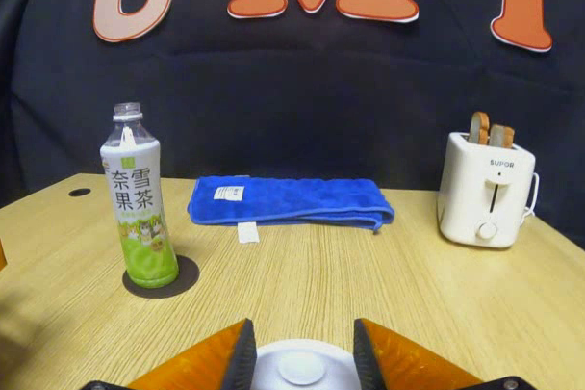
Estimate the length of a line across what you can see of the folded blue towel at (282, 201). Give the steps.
True size ~ 36.7 cm
Edge pixels: (191, 198), (391, 206)
Apparent size = sqrt((391 - 191)**2 + (206 - 198)**2) = 200 px
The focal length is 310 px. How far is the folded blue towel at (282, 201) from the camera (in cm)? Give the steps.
Depth = focal length * true size / apparent size = 310 * 36.7 / 200 = 56.9 cm
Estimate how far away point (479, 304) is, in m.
0.299
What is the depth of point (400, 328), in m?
0.273
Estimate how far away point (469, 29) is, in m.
0.511
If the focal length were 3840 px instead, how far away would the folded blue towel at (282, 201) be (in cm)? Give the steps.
Depth = focal length * true size / apparent size = 3840 * 36.7 / 200 = 704.6 cm
